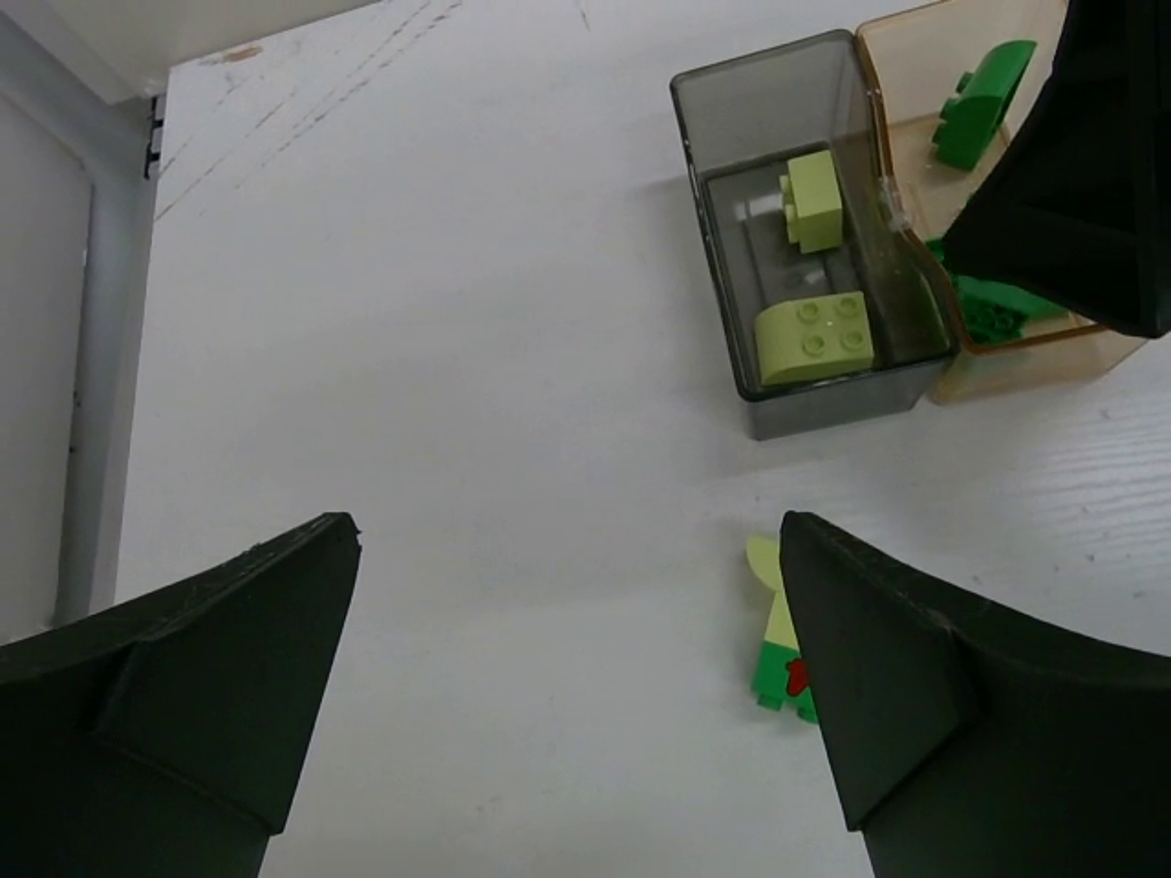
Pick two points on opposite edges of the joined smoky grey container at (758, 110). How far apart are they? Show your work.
Physical size: about 16.6 cm
Edges: (759, 54), (861, 419)
Apparent size = sqrt((861 - 759)^2 + (419 - 54)^2) = 379 px
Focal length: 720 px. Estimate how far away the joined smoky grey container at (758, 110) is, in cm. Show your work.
Depth = focal length * physical size / apparent size = 720 * 16.6 / 379 = 31.5 cm
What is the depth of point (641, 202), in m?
0.379
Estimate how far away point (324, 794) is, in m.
0.321
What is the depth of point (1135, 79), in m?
0.142
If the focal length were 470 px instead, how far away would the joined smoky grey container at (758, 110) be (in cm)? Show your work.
Depth = focal length * physical size / apparent size = 470 * 16.6 / 379 = 20.6 cm
